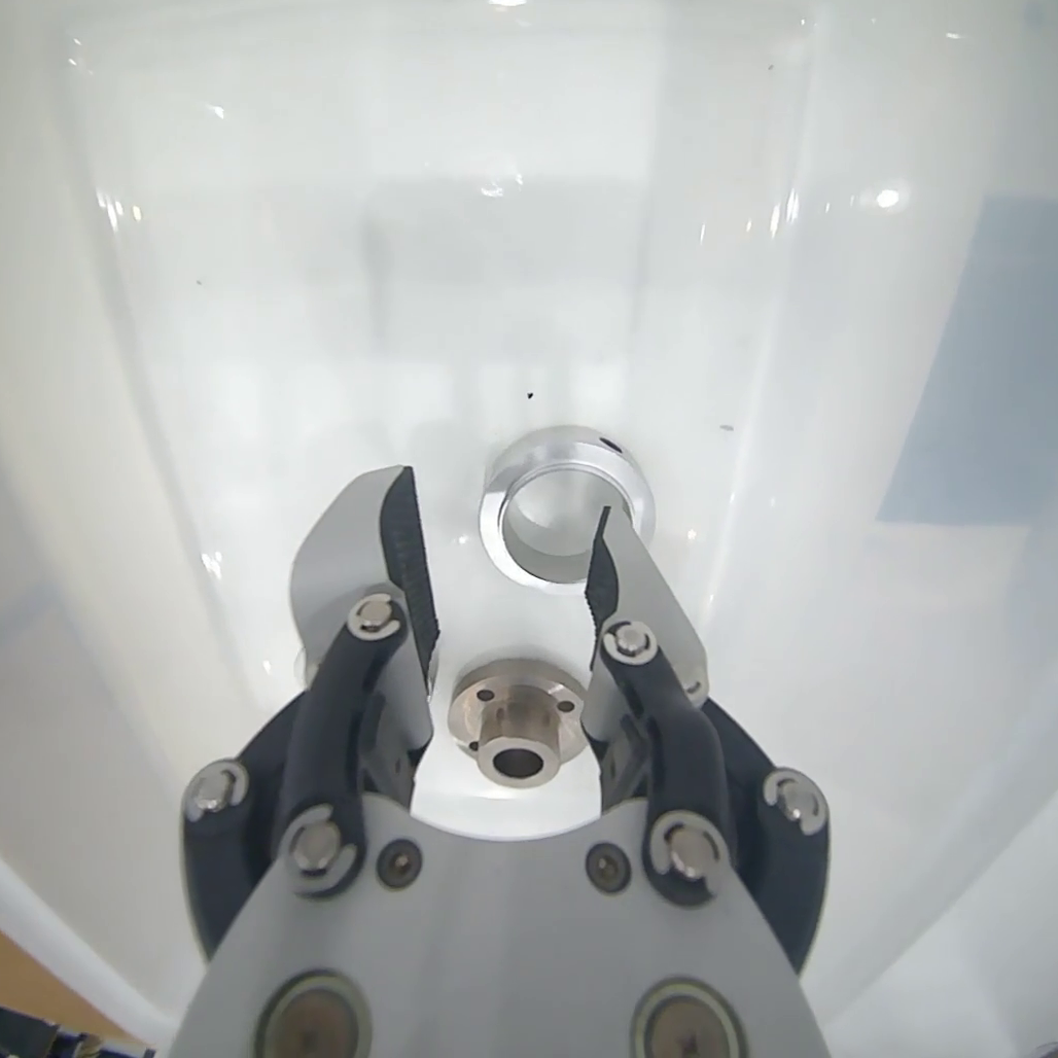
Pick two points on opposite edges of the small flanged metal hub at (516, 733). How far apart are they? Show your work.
Actual size ≈ 4.8 cm
Opposite edges: (510, 658), (522, 788)
Size in pixels = √((522 - 510)² + (788 - 658)²) = 131 px
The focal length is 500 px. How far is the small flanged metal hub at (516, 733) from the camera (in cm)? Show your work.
Depth = focal length · actual size / size in pixels = 500 · 4.8 / 131 = 18.3 cm
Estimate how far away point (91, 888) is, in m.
0.182
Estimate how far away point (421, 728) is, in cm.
9.2
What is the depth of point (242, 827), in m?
0.065
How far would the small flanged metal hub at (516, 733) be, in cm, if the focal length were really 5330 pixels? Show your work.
Depth = focal length · actual size / size in pixels = 5330 · 4.8 / 131 = 195.3 cm
